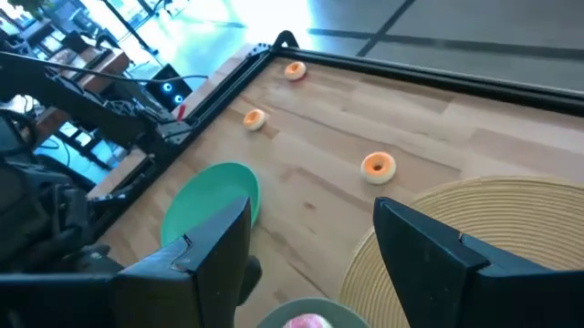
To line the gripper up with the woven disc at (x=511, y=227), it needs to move 22.8 centimetres to the right.
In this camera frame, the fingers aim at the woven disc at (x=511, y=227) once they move down.
